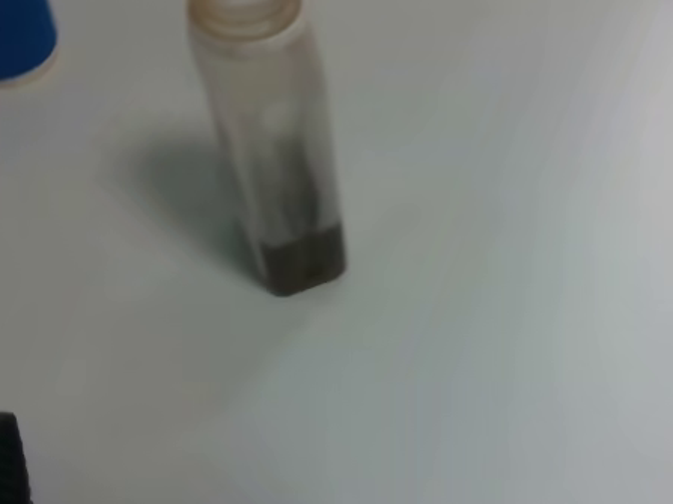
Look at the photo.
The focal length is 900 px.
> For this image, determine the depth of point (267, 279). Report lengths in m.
About 0.399 metres.
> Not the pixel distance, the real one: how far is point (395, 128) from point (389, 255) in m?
About 0.080 metres.
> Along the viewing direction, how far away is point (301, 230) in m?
About 0.375 metres.
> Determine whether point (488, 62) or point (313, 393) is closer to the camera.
Point (313, 393).
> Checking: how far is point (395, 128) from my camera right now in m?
About 0.466 metres.
